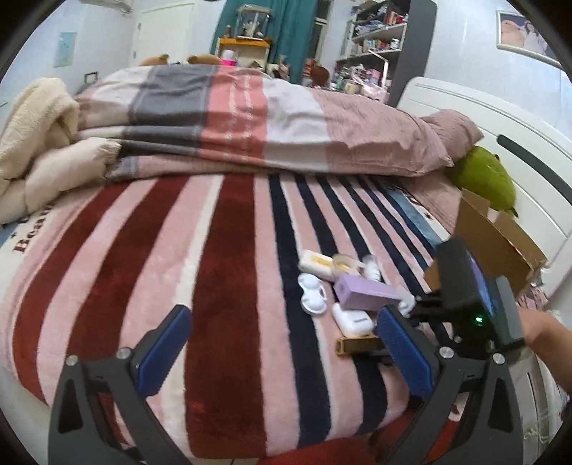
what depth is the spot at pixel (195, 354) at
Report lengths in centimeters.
18.1cm.
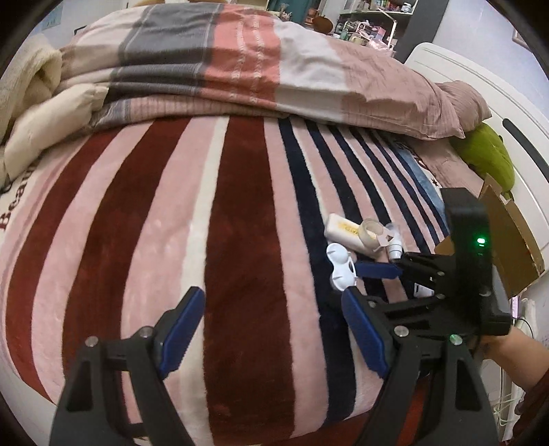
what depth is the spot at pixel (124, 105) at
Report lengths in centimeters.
27.2cm.
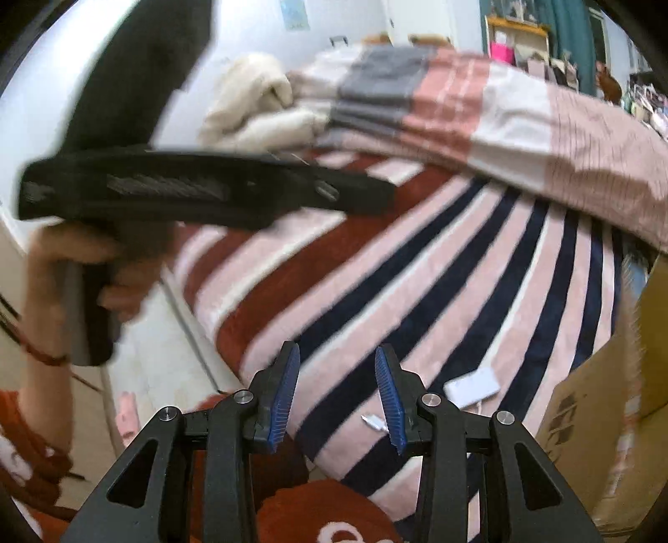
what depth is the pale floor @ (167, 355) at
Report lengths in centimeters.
89.5cm.
